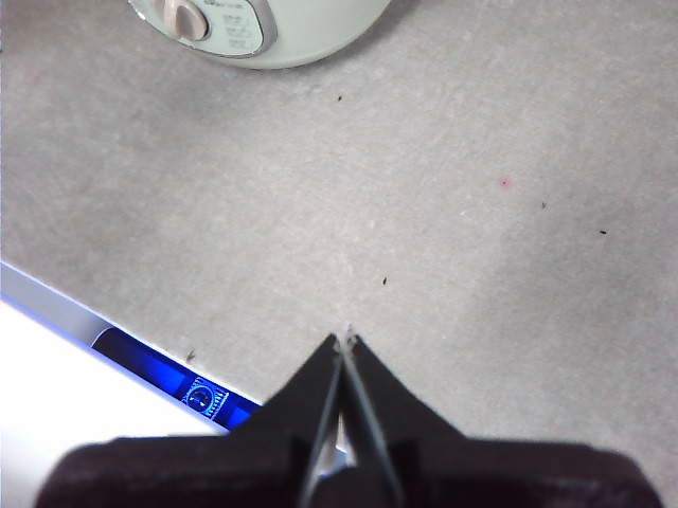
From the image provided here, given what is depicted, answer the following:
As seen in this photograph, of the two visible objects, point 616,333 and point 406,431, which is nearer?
point 406,431

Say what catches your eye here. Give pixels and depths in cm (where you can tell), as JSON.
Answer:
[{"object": "counter", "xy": [476, 265], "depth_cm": 39.3}, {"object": "blue sticker", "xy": [201, 397]}]

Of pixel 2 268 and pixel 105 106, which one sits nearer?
pixel 2 268

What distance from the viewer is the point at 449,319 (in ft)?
1.259

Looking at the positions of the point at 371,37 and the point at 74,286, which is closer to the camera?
the point at 74,286

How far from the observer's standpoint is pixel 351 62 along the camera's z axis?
0.429m

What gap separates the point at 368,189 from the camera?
405 mm

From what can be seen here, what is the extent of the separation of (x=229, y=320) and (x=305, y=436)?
0.316m

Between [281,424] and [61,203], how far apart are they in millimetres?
392

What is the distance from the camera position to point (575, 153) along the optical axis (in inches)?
16.29

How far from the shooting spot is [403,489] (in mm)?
66

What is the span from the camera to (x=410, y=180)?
407mm

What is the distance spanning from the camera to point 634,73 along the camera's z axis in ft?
1.412

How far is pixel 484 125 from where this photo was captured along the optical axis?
41.8cm

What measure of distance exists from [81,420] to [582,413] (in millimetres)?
383

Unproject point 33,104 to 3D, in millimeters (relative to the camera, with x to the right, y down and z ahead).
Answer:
(-271, -128, 413)

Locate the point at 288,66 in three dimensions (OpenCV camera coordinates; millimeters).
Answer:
(-49, -155, 397)

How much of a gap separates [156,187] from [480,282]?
0.280m
